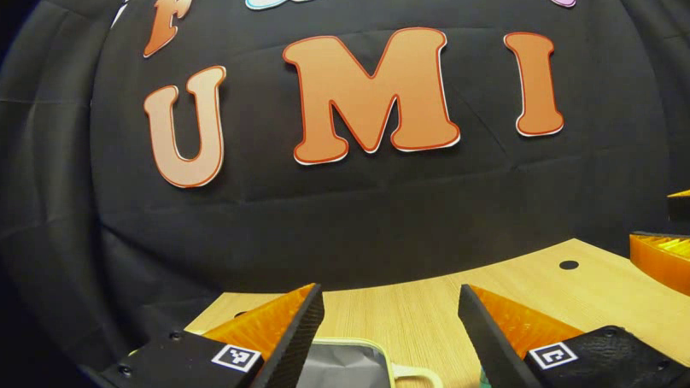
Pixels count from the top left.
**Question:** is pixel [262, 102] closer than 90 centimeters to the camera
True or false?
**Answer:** True

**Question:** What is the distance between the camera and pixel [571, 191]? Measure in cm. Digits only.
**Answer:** 61.1

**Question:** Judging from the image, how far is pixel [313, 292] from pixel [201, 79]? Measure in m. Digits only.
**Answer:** 0.732

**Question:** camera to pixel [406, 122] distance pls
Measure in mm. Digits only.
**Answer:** 596

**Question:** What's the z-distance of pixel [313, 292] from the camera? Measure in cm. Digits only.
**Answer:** 14.5

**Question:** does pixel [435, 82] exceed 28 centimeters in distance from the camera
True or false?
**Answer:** True

